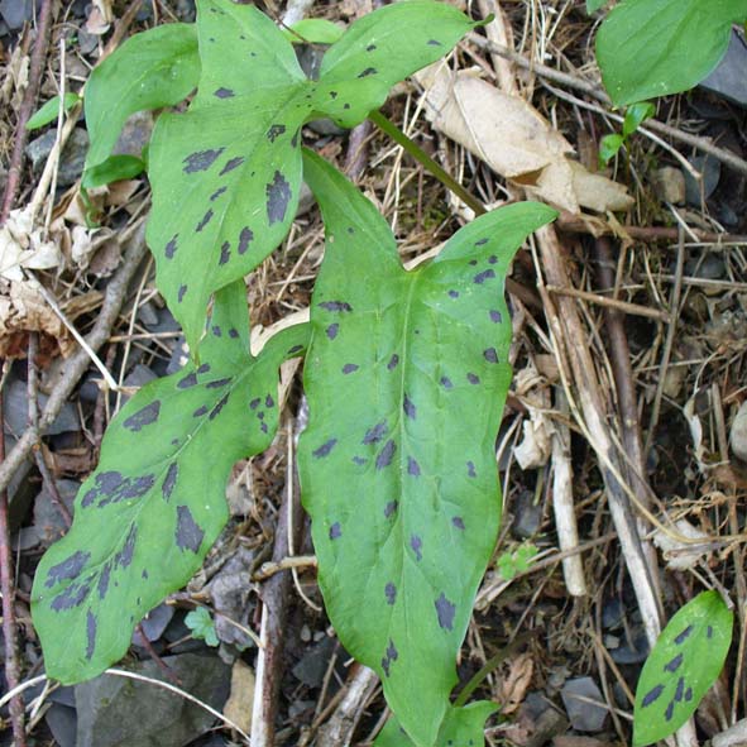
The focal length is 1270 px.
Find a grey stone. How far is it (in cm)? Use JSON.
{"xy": [66, 158], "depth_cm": 41.9}
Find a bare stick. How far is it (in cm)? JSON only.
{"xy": [565, 503], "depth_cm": 36.5}
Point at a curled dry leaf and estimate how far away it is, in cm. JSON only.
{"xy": [516, 142], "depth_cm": 37.9}
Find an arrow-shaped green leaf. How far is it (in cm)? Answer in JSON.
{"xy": [157, 496], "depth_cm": 31.4}
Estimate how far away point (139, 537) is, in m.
0.311
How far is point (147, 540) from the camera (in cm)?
31.0
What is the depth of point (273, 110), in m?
0.294
